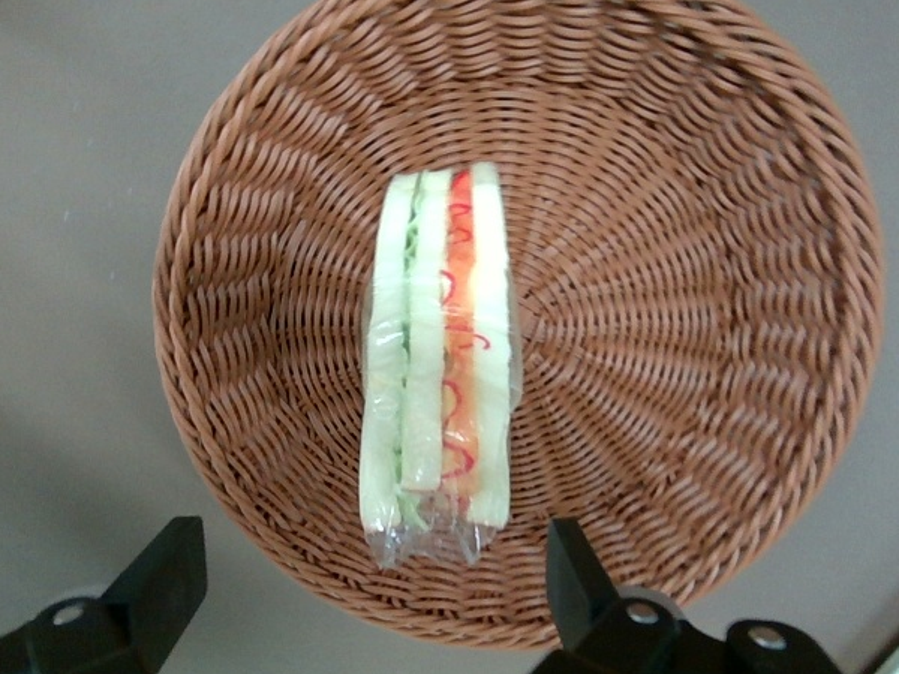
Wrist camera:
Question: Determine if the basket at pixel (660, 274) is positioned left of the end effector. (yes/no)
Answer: no

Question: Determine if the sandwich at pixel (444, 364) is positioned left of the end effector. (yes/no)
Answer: no

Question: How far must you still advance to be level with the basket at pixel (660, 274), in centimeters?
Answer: About 11.2 cm.

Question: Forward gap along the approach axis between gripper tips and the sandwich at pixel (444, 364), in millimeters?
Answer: 37 mm along the approach axis.

